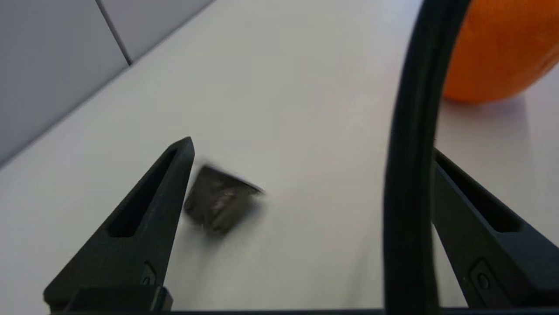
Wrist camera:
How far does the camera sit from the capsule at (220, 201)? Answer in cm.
13.4 cm
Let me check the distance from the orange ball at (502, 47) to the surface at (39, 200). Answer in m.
0.263 m
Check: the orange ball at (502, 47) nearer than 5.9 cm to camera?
nope
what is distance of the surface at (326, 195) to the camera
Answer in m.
0.151 m
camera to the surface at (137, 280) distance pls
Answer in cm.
6.7 cm
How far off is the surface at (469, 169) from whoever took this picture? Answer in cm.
15.6 cm
